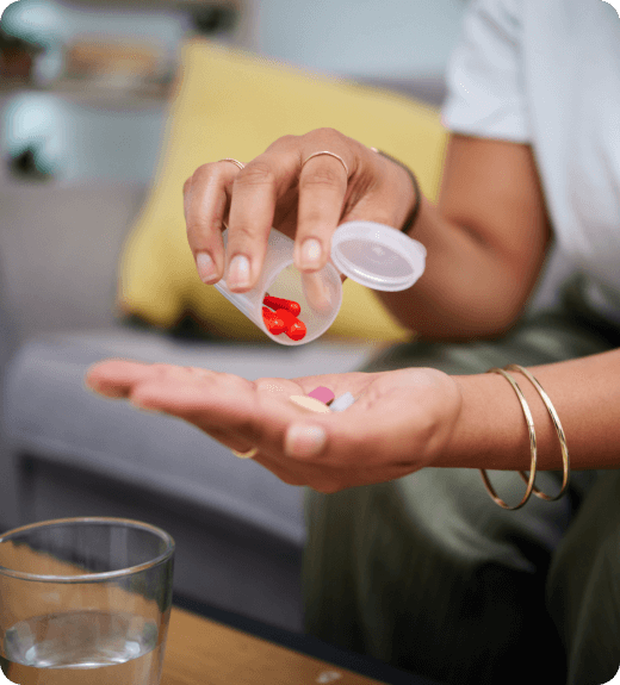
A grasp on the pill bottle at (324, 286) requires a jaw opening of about 38 mm.
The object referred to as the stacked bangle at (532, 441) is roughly 61 mm long.
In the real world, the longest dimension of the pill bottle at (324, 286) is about 92 mm.
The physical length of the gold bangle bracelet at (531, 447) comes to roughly 62 mm.
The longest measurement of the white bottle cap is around 44 mm.
